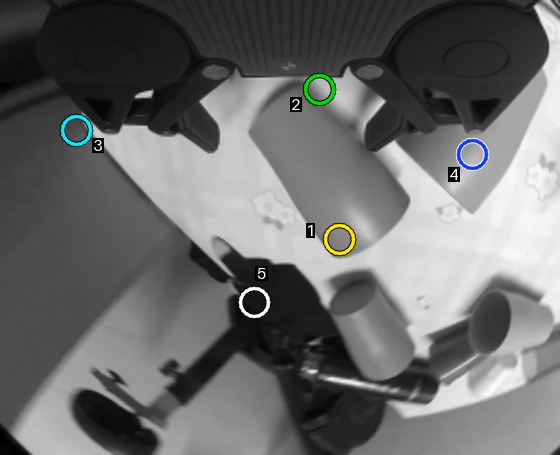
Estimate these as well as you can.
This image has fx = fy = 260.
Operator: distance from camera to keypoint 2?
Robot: 7 in
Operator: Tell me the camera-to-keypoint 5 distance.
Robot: 12 in
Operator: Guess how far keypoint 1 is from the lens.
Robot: 6 in
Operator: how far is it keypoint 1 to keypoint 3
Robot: 15 in
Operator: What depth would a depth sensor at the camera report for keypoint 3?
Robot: 11 in
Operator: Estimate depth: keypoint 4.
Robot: 4 in
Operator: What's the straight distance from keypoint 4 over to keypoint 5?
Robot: 11 in
